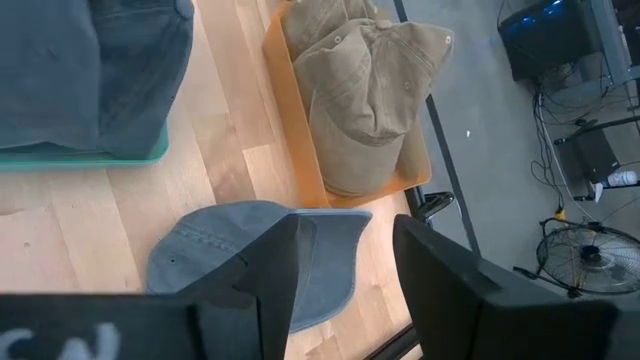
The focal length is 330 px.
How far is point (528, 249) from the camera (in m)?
2.21
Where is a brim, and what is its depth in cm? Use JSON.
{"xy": [356, 163], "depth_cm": 40.5}
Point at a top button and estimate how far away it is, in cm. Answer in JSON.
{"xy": [383, 24], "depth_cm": 36.4}
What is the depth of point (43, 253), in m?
0.28
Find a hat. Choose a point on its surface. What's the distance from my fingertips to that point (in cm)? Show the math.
Where the fingertips would meet: pixel (349, 234), depth ≈ 10.9 cm
Hat: pixel (367, 70), depth ≈ 35.0 cm
Forward = object depth - fingertip depth = 35.0 - 10.9 = 24.1 cm
Right of the fingertips ≈ 4.3 cm
Down from the fingertips ≈ -13.6 cm
Total distance = √(forward² + right² + down²) = √(24.1² + 4.3² + (-13.6)²) = 28.0 cm
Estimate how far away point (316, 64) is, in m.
0.34
